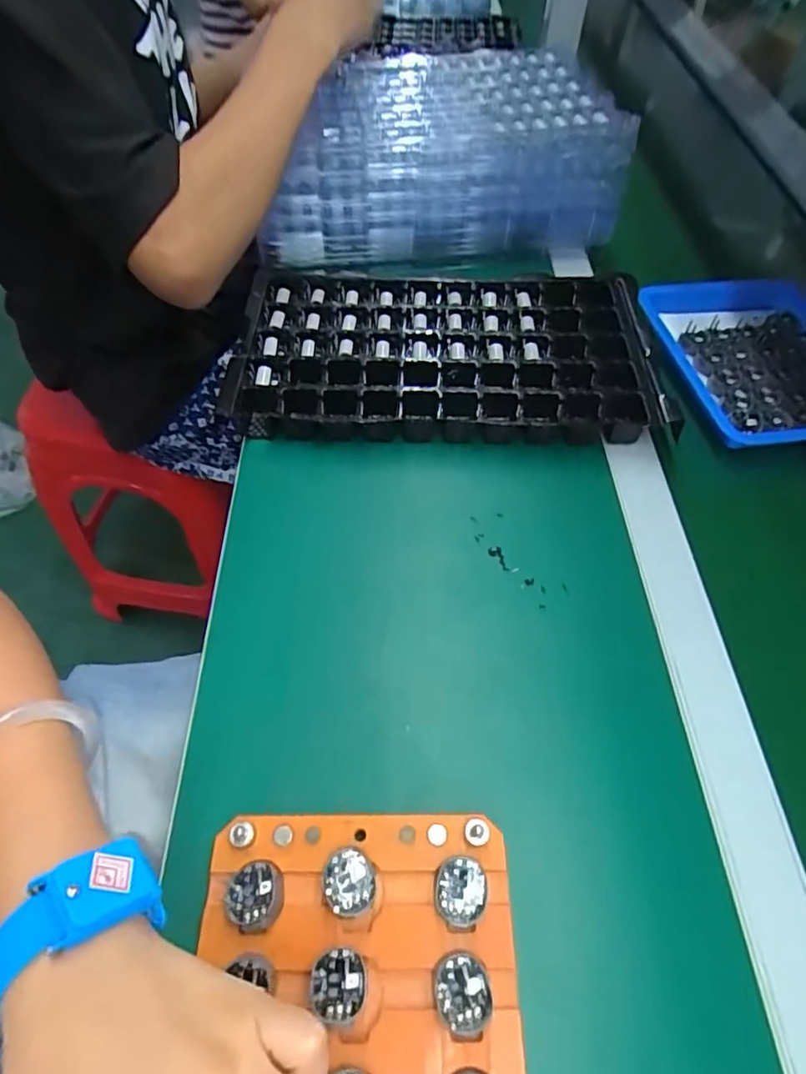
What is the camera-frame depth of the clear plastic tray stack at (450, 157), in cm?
65.3
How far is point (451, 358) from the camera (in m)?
0.51
